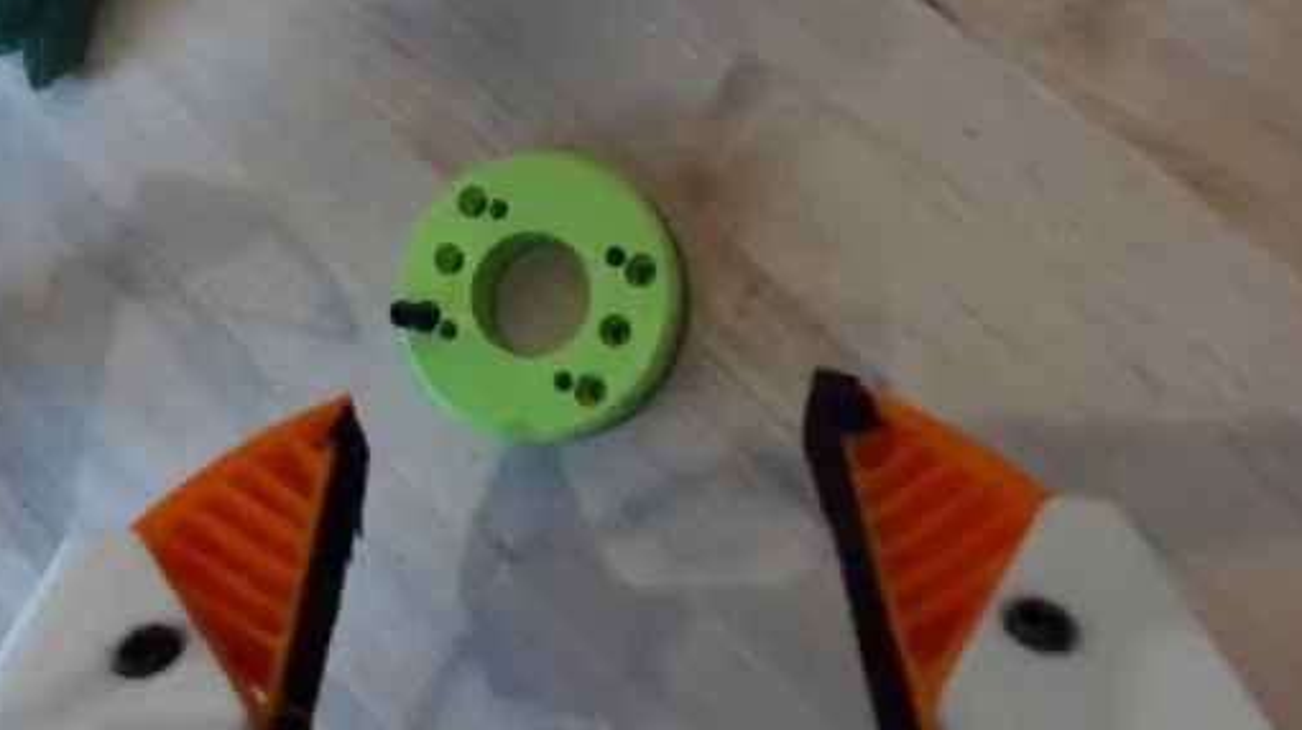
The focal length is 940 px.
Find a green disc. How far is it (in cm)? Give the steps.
Location: (534, 200)
Opposite edges: (408, 354), (673, 240)
Apparent span = sqrt((673 - 408)^2 + (354 - 240)^2) = 288 px
Real span ≈ 9.2 cm
Distance from the camera = focal length * real span / apparent span = 940 * 9.2 / 288 = 30.0 cm
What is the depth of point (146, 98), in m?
0.361
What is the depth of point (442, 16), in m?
0.335
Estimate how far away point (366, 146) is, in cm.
33.7
